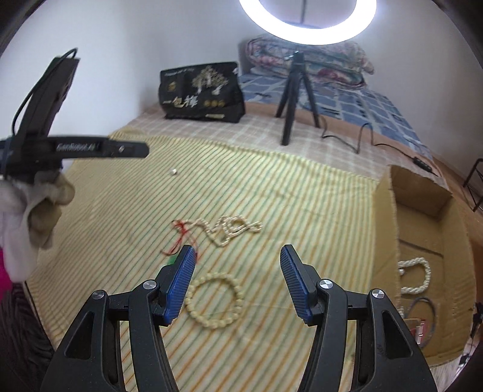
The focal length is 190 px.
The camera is 19 centimetres above the bed.
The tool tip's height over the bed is 7 centimetres.
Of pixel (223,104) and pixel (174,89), pixel (223,104) is lower.
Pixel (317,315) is 11 centimetres above the bed.
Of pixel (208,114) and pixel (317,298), pixel (317,298) is higher.
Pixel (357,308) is 11 centimetres above the bed.
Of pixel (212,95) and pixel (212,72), pixel (212,95) is lower.
